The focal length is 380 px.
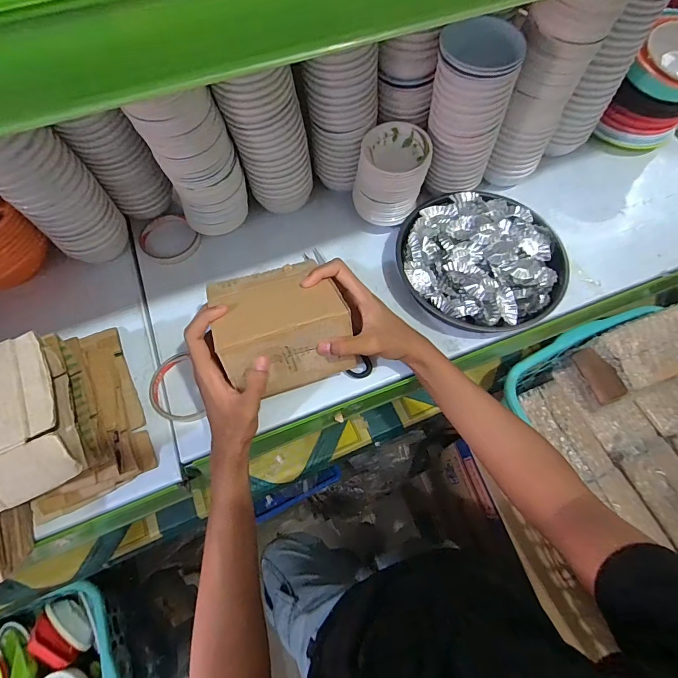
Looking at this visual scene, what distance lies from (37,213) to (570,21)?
0.612 m

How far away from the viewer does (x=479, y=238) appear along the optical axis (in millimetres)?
491

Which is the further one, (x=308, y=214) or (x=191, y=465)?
(x=308, y=214)

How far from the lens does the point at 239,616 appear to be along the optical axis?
1.129 ft

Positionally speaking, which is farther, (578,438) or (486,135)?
(578,438)

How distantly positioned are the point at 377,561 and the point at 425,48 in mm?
1199

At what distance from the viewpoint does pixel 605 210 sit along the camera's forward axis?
0.578 meters

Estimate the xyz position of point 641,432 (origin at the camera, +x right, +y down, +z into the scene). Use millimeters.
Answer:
(437, 135, 548)

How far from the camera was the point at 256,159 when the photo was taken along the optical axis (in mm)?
473

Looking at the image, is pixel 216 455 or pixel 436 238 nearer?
pixel 216 455

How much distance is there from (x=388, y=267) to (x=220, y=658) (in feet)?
1.489

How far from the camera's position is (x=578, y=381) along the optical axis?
1.901ft

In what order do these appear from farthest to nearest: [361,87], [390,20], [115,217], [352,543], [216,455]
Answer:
[352,543], [115,217], [361,87], [216,455], [390,20]

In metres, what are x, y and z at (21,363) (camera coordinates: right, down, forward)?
(-0.280, 0.022, 0.334)

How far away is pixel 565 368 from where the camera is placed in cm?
58.4

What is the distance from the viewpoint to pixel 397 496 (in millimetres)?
1376

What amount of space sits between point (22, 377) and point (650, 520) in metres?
0.738

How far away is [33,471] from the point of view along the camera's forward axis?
0.315 meters

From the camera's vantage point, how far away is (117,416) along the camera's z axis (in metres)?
0.415

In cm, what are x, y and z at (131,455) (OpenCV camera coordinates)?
(-22.1, 12.4, 40.3)

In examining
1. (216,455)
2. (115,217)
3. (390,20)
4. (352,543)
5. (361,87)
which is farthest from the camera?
(352,543)

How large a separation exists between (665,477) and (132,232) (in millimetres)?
829

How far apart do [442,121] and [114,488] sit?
0.572 m
